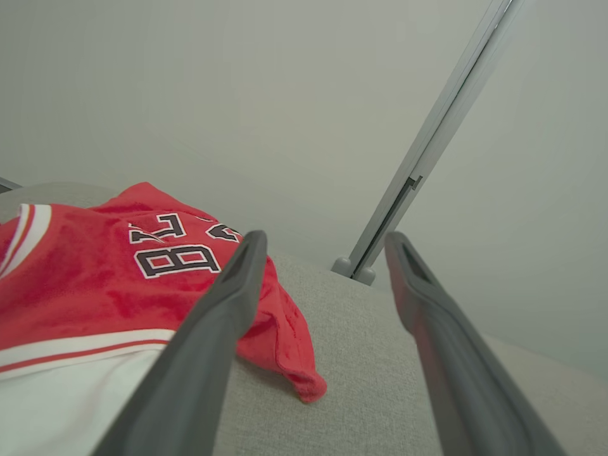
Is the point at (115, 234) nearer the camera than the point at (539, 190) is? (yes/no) Yes
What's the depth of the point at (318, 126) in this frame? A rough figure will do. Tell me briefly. Maybe 659 millimetres.
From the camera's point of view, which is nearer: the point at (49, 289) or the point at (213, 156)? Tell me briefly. the point at (49, 289)
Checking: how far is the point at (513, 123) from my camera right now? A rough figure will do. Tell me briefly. The camera is 601 millimetres from the point at (513, 123).
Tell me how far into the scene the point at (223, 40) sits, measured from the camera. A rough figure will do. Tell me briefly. It's about 615 millimetres away.
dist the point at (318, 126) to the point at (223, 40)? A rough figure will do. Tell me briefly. Just about 250 millimetres.
